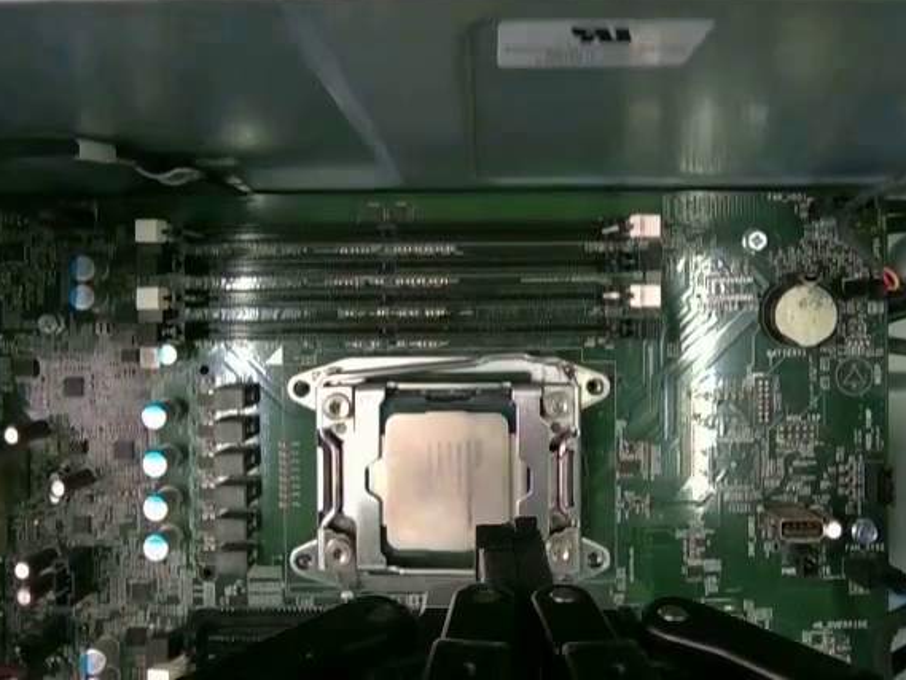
<question>camera to the thin metal lever distance pls
(in cm)</question>
<answer>That's 20.0 cm.</answer>
<question>Does a 5.5 cm opening suffice to grasp the coin battery across its width? Answer yes or no.</question>
<answer>yes</answer>
<question>Estimate the distance from the camera to the cpu cover. (in cm)</question>
<answer>Roughly 19.9 cm.</answer>
